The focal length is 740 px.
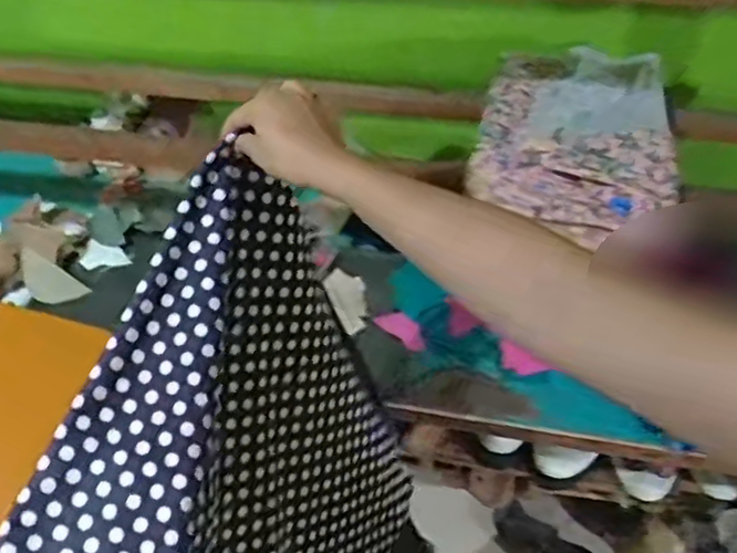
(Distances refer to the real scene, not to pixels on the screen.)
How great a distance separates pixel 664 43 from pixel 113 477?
941 mm

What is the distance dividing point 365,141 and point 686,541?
3.094 feet

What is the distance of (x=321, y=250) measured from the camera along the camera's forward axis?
1.131 metres

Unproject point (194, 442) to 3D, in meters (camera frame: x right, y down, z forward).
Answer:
(-0.128, 0.122, 0.546)

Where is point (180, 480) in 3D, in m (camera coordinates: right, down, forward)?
(-0.135, 0.147, 0.535)

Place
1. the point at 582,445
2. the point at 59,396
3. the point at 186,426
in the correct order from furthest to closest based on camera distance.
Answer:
the point at 582,445 > the point at 59,396 > the point at 186,426

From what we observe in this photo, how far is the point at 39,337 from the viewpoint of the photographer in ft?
2.630

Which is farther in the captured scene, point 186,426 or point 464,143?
point 464,143

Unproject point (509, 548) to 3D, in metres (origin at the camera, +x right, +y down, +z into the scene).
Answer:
(0.257, 0.494, 1.353)

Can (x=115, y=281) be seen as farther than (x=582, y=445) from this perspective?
Yes

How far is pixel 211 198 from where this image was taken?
0.611 meters

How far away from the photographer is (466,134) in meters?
1.131

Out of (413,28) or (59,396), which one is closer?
(59,396)

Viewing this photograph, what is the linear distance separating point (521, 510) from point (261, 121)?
3.484 feet

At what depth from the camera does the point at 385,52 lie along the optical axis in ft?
3.744

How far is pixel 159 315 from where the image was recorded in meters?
0.579

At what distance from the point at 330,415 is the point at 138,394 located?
257mm

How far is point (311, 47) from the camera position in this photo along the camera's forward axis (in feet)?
3.838

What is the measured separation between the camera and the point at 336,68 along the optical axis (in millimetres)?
1216

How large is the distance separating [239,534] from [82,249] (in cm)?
58.8

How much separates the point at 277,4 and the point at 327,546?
0.734 m

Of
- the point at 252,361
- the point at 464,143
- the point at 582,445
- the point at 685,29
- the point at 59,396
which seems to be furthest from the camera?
the point at 464,143

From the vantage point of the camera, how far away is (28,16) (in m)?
1.223
